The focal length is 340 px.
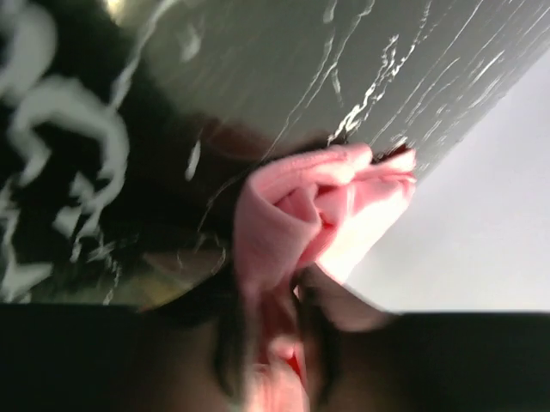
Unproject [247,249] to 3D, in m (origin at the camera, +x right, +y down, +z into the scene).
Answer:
(-0.009, 0.012, 0.104)

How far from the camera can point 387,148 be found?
206 millimetres

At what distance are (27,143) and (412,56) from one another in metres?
0.123

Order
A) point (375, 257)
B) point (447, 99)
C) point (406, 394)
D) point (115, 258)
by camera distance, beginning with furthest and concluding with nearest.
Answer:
point (375, 257)
point (447, 99)
point (115, 258)
point (406, 394)

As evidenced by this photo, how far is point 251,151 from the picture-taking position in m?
0.089

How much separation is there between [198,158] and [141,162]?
0.047 feet

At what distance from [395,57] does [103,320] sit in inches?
4.49

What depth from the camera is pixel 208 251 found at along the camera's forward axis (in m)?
0.119

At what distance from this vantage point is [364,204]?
0.176m

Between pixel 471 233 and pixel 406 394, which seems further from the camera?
pixel 471 233

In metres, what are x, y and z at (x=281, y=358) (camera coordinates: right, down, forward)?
(0.002, 0.051, 0.115)

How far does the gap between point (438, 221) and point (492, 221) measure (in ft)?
0.319

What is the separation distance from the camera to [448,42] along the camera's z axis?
0.139 meters

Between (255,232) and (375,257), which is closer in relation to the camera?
(255,232)

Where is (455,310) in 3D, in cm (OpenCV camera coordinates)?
(39.1, 22.0, 72.2)

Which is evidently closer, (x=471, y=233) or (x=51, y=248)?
(x=51, y=248)

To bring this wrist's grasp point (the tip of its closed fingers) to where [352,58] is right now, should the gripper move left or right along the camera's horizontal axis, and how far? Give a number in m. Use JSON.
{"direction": "right", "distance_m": 0.023}

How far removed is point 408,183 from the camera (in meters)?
0.236

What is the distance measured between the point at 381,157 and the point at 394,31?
0.124 m

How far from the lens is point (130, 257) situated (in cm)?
8.4

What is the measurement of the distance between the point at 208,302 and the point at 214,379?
0.024 metres

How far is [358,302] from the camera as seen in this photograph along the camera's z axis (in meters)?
0.084

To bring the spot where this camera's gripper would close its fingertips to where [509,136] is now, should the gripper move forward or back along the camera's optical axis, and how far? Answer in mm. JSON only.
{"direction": "forward", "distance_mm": 453}

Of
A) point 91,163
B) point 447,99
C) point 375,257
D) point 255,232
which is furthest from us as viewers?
point 375,257

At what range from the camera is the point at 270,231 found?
101 mm

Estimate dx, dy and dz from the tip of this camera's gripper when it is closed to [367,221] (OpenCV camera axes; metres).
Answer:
(0.053, -0.012, 0.038)

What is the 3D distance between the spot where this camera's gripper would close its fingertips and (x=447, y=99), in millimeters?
174
